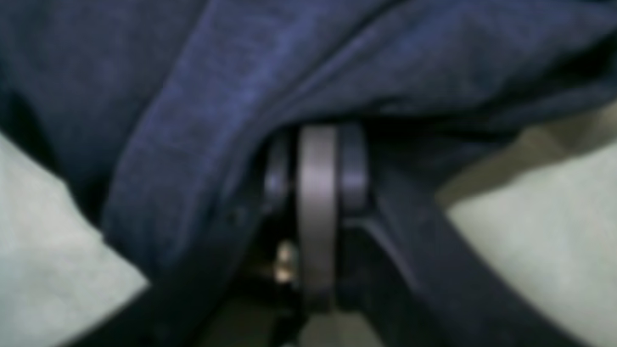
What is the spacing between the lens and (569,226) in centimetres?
13.0

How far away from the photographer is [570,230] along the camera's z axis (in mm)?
129

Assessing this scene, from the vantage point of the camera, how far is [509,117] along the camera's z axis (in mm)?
119

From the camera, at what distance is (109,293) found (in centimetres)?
16.3

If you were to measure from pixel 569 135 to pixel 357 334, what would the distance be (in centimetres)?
8.7

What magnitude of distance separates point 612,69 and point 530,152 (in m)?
0.03

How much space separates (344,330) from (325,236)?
0.06 meters

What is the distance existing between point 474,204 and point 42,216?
0.513 feet

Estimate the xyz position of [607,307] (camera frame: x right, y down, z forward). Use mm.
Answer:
(81, 36, 122)

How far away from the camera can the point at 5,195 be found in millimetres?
188

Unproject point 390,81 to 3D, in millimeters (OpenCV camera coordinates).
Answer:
(19, -21, 106)

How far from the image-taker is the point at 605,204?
0.13 meters

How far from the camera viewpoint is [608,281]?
0.12m

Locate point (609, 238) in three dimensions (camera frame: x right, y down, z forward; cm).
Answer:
(8.4, 1.8, 12.6)

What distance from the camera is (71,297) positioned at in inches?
6.57

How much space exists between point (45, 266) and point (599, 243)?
7.23 inches

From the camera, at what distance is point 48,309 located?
0.548ft

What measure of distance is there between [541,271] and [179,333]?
10.9 cm
